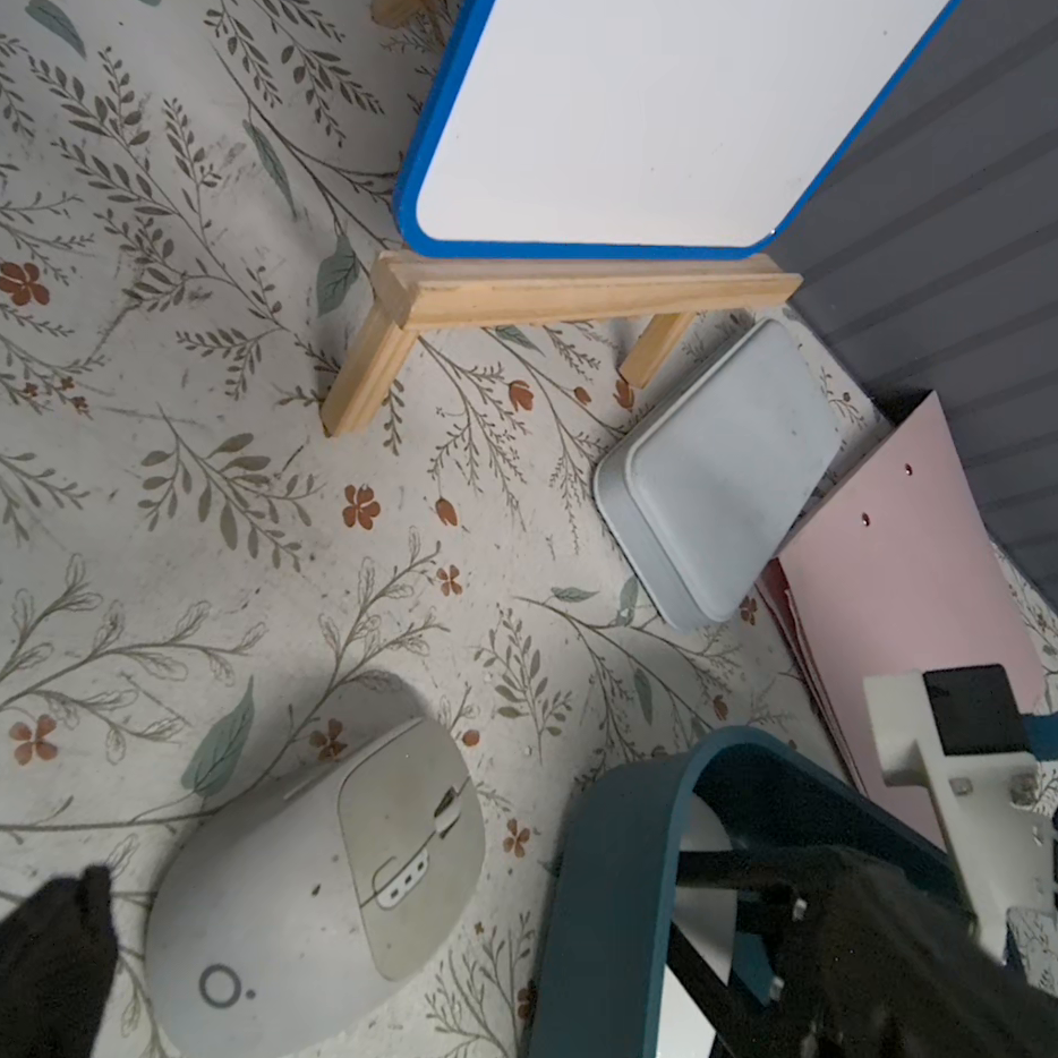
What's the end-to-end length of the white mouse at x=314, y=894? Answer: 10.3 centimetres
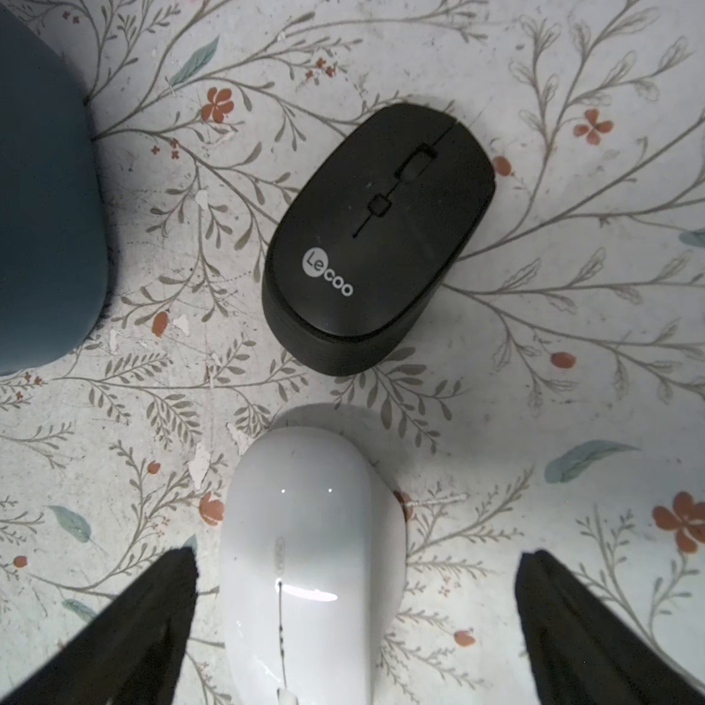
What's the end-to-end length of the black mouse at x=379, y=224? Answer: 9.7 centimetres
